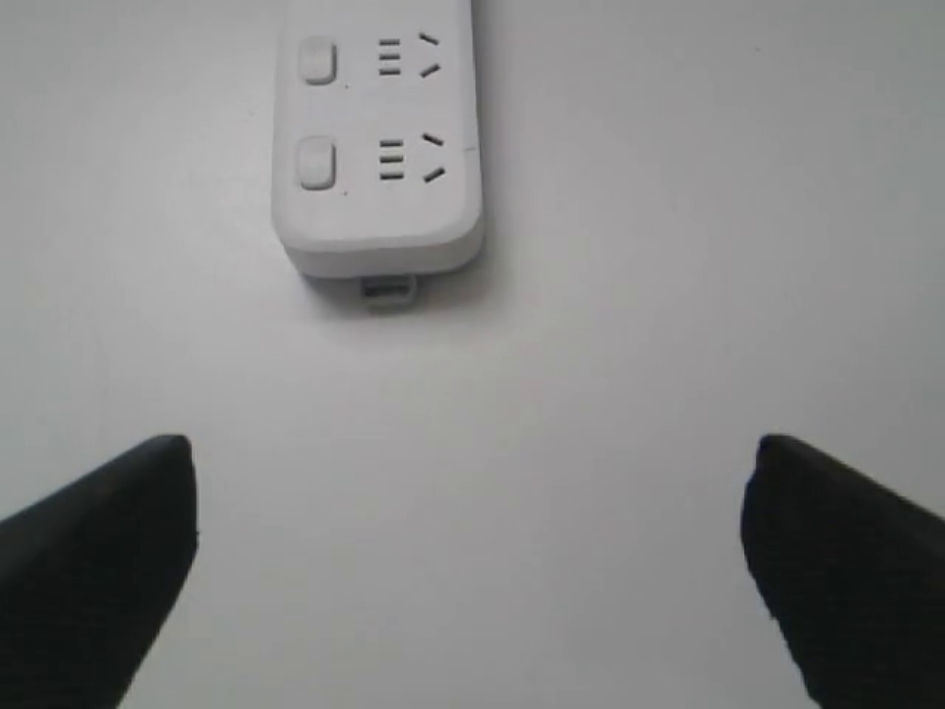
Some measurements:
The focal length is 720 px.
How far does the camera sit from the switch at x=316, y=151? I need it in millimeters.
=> 244 millimeters
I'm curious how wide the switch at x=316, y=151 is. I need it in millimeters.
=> 12 millimeters
